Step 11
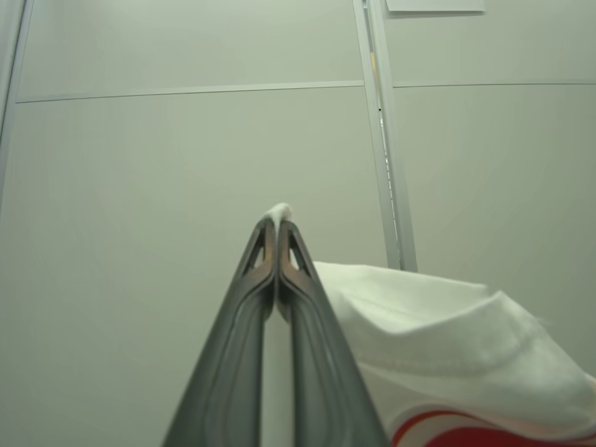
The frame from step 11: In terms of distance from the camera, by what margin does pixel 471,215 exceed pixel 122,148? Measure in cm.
About 10.9 centimetres
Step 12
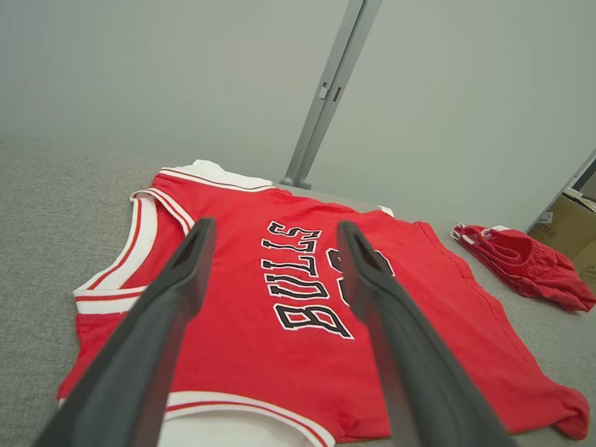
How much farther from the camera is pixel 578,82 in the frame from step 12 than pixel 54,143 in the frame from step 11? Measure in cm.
25.1 centimetres
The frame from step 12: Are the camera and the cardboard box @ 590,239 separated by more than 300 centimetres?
No
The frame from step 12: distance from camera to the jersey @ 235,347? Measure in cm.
About 20.5 centimetres
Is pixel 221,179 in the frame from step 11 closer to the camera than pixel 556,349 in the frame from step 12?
No
